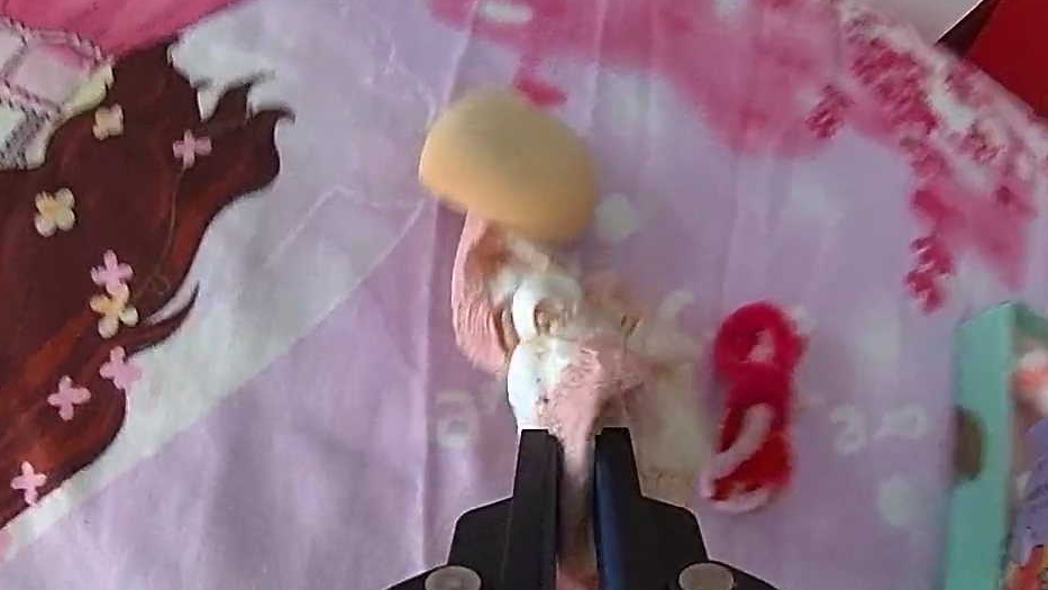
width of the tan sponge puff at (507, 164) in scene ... 4.6 cm
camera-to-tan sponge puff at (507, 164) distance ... 16.7 cm
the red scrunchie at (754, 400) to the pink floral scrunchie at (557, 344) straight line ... 7.4 cm
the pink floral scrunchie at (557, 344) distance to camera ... 13.1 cm
